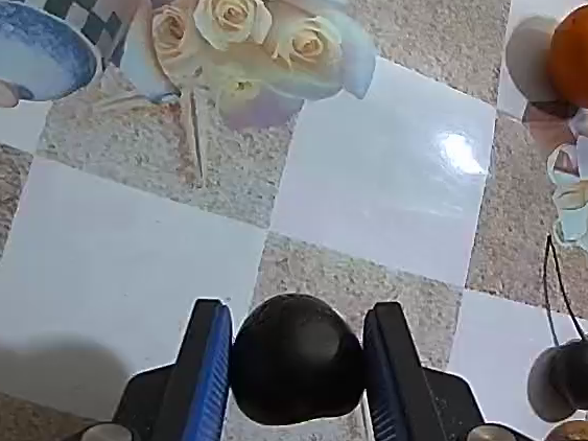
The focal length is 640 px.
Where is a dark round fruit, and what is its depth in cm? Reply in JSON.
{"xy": [296, 374], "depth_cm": 10.8}
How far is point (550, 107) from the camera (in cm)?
21.9
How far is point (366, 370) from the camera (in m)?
0.11
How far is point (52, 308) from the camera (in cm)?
15.3
